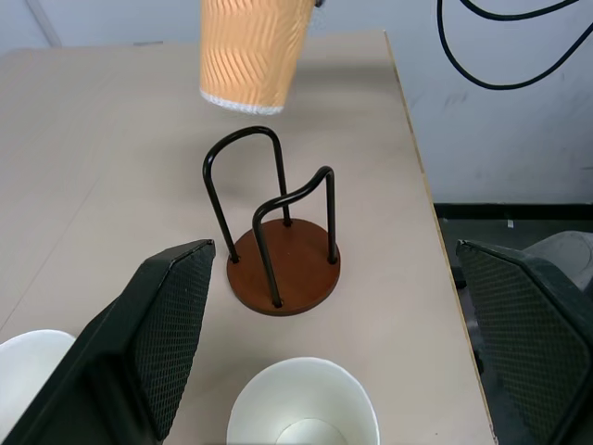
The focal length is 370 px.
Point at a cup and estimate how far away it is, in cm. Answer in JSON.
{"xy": [301, 400], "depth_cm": 21.8}
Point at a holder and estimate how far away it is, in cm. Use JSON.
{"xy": [303, 252], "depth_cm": 32.4}
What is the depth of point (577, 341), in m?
0.061
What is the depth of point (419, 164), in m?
0.397
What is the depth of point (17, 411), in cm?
21.2
